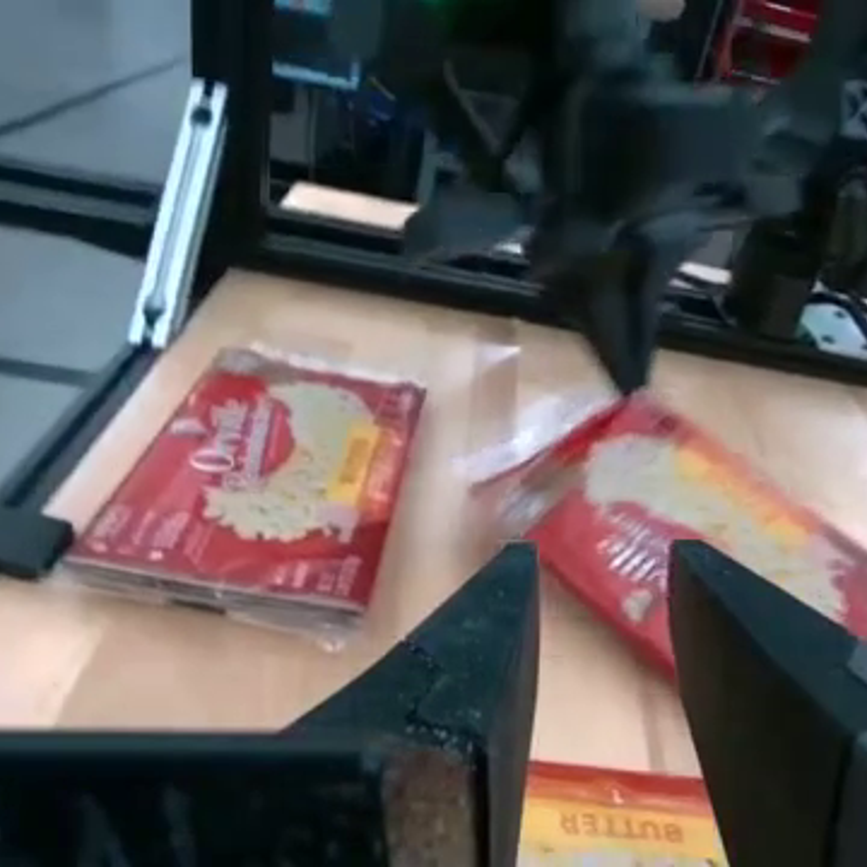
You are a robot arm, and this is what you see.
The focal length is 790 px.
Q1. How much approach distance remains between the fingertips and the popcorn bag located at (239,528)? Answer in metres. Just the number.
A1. 0.151

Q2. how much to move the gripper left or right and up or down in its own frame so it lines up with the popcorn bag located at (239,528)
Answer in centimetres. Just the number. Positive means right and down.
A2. (-11.2, 7.2)

